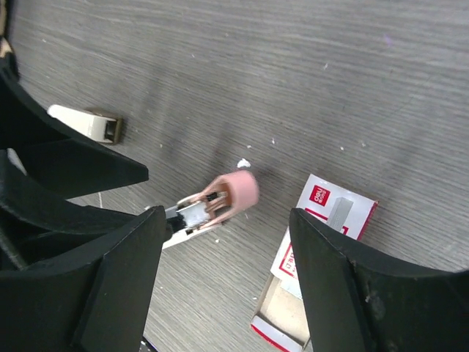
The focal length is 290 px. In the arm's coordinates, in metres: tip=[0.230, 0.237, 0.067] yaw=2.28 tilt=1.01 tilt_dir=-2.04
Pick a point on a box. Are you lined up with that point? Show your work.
Box: at (279, 320)
Spot straight below the gripper: (270, 207)
Error right in the image: about 0.005 m
Error up in the image: about -0.077 m
Image right, in the arm's axes = (cos(yaw), sin(yaw)) = (cos(2.28), sin(2.28)) = (-0.651, 0.759)
Image up, in the arm's axes = (-sin(yaw), cos(yaw)) = (-0.759, -0.651)
Move = error right * image right + error up * image up = 0.005 * (-0.651, 0.759) + (-0.077) * (-0.759, -0.651) = (0.055, 0.054) m
New position = tip + move = (0.230, 0.237) + (0.055, 0.054) = (0.285, 0.291) m
Distance to move = sqrt(0.055^2 + 0.054^2) = 0.077 m
Lined up (within 0.02 m)? 0.077 >= 0.02, so no
